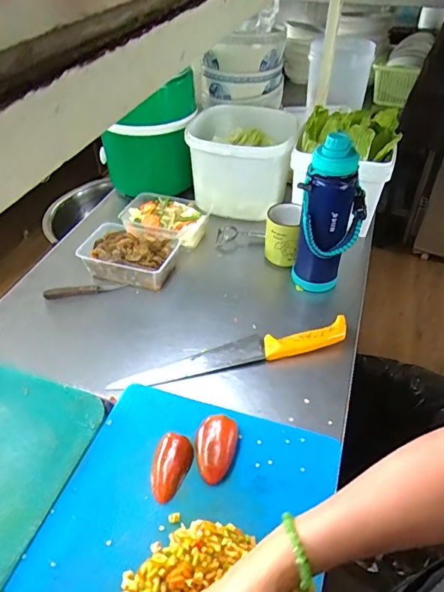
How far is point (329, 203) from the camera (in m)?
0.69
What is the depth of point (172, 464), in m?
0.53
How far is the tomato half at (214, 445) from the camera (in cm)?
54.8
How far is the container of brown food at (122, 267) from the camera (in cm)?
83.9
